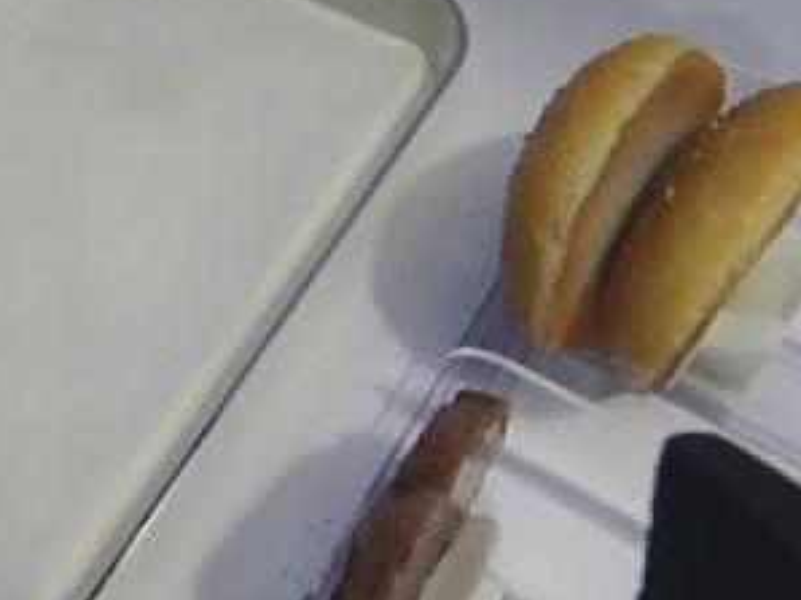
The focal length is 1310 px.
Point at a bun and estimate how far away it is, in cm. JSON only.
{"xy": [641, 98], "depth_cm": 33.4}
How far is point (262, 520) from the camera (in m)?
0.397
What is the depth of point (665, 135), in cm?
35.0
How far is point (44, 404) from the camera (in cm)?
42.2
